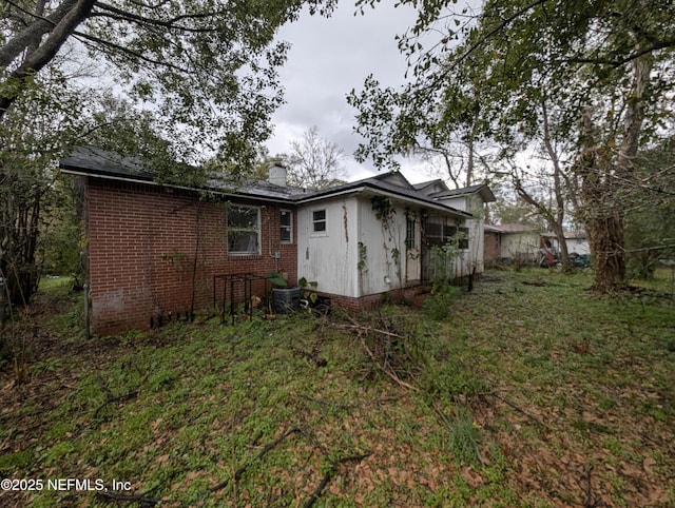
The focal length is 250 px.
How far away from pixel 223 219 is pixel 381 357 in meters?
4.95

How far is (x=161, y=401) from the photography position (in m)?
2.88

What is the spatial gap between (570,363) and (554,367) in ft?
1.21

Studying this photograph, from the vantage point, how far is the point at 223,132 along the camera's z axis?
5.54 metres

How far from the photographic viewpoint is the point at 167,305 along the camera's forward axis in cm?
532

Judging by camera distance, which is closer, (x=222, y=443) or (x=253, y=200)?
(x=222, y=443)

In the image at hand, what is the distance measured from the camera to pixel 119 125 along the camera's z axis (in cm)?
466

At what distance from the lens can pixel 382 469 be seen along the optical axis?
2.01 m

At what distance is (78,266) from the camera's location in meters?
7.25

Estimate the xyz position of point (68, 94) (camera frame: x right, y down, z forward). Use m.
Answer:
(-4.40, -2.61, 4.02)

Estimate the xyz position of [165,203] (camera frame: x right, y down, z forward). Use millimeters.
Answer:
(-3702, -1076, 5281)

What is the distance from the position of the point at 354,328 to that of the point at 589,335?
460cm

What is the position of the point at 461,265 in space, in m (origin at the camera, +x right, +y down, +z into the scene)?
(5.12, 0.46, 10.17)

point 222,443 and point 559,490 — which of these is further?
point 222,443

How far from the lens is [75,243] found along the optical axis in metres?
6.75

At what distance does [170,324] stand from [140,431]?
3.28 metres

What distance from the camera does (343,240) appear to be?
620cm

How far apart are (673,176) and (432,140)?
9.07 ft

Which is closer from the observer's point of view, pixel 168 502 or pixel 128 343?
pixel 168 502

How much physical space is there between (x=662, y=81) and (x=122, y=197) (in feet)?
27.0

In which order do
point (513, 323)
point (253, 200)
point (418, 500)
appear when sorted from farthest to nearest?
point (253, 200) → point (513, 323) → point (418, 500)

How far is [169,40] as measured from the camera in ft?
17.6

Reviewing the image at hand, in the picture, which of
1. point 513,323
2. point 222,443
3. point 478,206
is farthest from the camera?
point 478,206
